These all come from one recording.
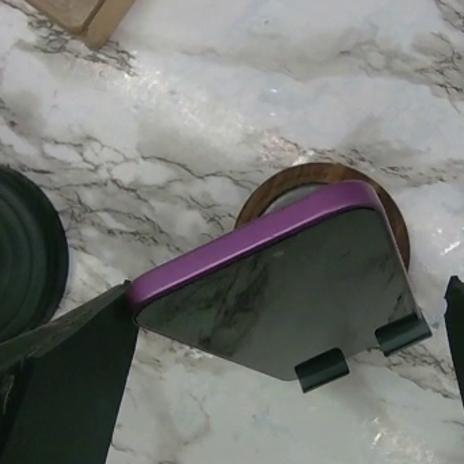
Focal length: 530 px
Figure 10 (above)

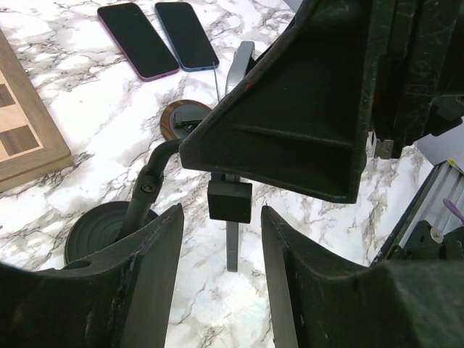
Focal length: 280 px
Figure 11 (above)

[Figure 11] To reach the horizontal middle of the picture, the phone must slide right.
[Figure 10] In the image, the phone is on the right.
